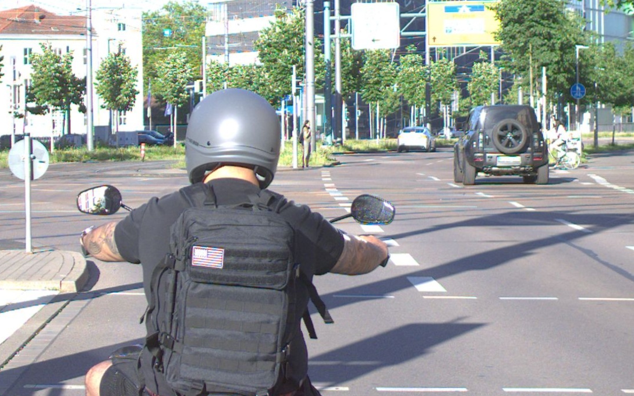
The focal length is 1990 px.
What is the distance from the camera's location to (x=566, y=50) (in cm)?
7464

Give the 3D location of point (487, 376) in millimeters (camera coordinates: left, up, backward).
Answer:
(-1029, -1071, -12093)

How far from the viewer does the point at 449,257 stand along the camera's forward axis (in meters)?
21.7

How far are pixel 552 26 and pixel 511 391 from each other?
63740 mm

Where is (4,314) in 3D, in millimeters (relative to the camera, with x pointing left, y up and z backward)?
(2394, -883, -15286)

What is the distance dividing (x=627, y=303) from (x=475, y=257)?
4.70 metres

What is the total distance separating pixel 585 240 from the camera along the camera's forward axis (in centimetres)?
2497

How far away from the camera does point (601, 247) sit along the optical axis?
23.8 metres

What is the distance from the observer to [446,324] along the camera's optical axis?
49.4ft

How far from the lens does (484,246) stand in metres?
23.6

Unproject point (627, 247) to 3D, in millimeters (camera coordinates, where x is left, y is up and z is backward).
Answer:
(-3694, -582, -23810)

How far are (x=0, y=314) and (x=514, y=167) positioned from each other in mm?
32040

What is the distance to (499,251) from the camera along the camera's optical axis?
22.6 metres

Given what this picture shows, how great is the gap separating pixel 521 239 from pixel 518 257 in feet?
10.1

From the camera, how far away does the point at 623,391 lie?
1143 cm

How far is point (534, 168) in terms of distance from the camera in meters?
46.6
